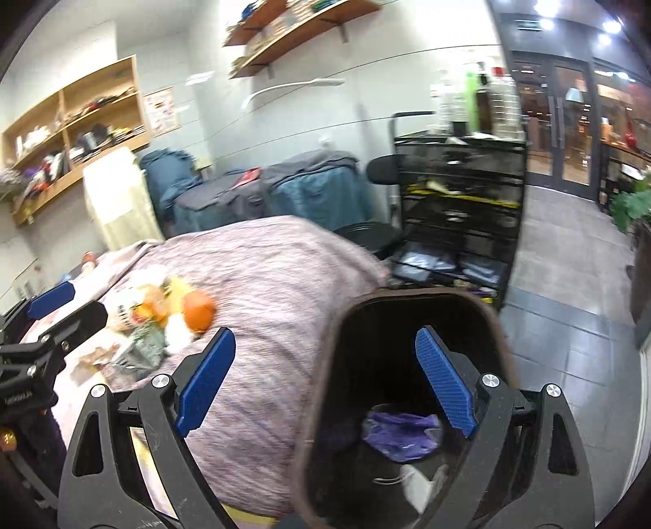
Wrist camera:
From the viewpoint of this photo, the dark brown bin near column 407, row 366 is 380 millimetres away.
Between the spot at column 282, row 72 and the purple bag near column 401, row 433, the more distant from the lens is the spot at column 282, row 72.
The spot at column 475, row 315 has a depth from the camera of 275 millimetres.
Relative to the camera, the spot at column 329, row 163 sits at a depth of 1071 millimetres.
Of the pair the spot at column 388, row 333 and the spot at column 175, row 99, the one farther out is the spot at column 175, row 99.
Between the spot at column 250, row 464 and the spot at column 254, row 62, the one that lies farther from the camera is the spot at column 254, row 62.
